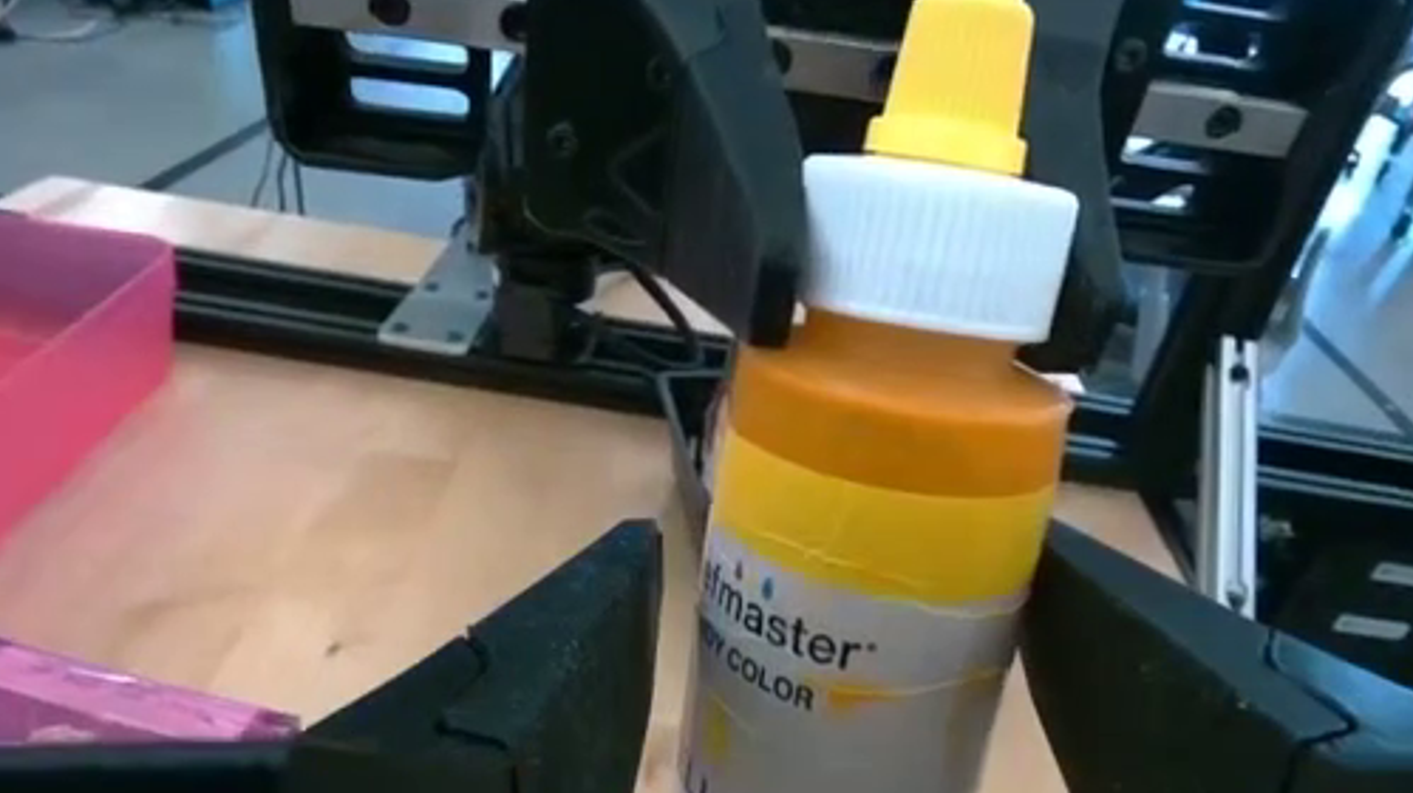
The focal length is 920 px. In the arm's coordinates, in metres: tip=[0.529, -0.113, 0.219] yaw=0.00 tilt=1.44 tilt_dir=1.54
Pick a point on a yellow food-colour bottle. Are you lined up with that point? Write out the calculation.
Yellow food-colour bottle: pixel (890, 460)
Going straight down, the gripper lands at: (828, 548)
Offset right in the picture ~ 0.000 m
Offset up in the picture ~ -0.017 m, after correcting for the viewing angle (in raw pixels, the point is above the landing spot)
Picture right, in the arm's axes = (cos(yaw), sin(yaw)) = (cos(0.00), sin(0.00)) = (1.000, 0.000)
Picture up, in the arm's axes = (-sin(yaw), cos(yaw)) = (0.000, 1.000)
Move = offset right * picture right + offset up * picture up = 0.000 * (1.000, 0.000) + (-0.017) * (0.000, 1.000) = (0.000, -0.017) m
Goal = tip + move = (0.529, -0.113) + (0.000, -0.017) = (0.529, -0.130) m
Distance to move = sqrt(0.000**2 + (-0.017)**2) = 0.017 m
Lined up (within 0.02 m)? 0.017 < 0.02, so yes
